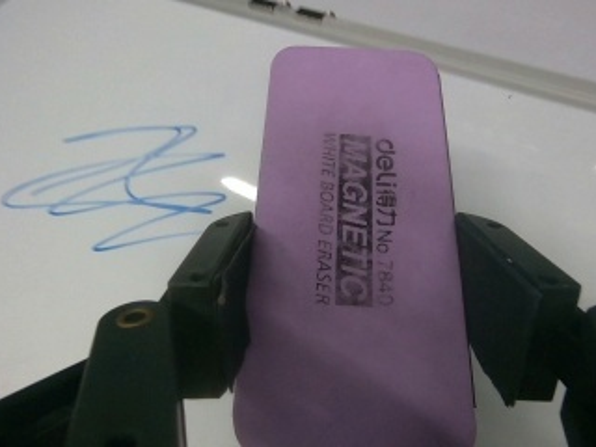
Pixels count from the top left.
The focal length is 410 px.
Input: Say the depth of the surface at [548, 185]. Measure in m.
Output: It's 0.164 m away.
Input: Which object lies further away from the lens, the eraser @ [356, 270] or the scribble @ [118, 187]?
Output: My answer is the scribble.
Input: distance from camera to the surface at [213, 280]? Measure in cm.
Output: The surface at [213, 280] sits about 7.1 cm away.
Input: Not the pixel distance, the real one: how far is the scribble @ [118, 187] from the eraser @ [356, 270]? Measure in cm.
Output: ~15.4 cm
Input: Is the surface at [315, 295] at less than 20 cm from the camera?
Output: Yes
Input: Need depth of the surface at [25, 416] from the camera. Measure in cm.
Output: 5.9 cm, roughly.
